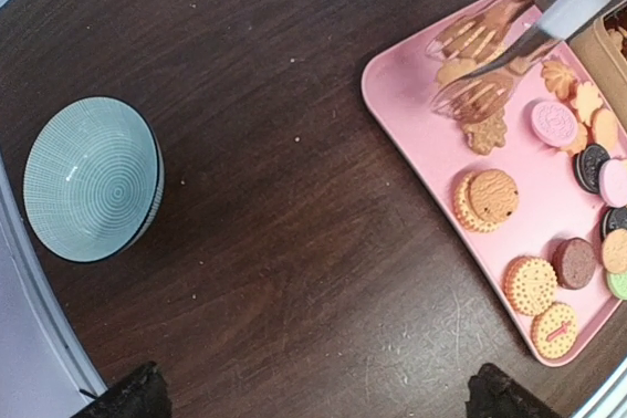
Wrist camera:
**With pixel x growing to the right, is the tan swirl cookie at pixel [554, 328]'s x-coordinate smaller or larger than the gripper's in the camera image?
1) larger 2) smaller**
1)

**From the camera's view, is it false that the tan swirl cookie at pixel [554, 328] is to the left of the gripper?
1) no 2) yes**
2)

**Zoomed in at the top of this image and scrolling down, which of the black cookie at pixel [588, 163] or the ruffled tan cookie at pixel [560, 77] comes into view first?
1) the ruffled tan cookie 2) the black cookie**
1)

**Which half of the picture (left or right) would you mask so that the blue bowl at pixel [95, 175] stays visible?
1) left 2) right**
2)

